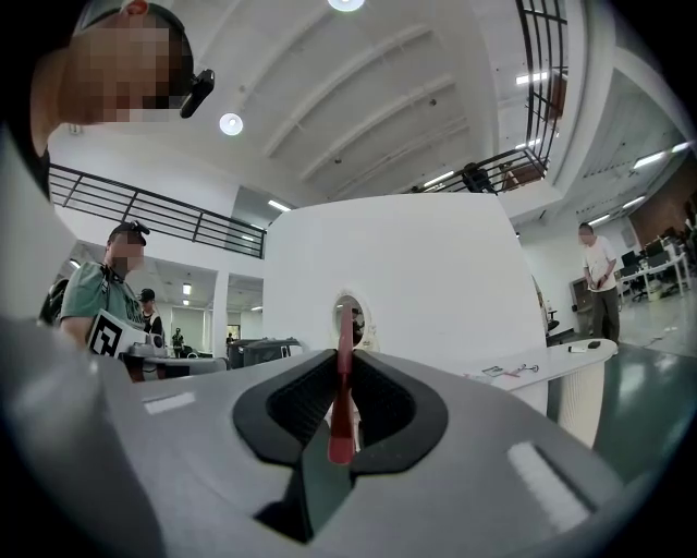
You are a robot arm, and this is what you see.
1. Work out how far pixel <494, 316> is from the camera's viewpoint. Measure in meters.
The depth is 0.960 meters.
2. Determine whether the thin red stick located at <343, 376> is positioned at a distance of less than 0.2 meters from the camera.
yes
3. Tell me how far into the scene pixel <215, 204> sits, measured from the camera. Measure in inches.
The depth is 122.5 inches.
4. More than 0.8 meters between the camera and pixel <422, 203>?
yes
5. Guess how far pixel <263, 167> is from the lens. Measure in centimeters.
Around 411.1 centimeters.
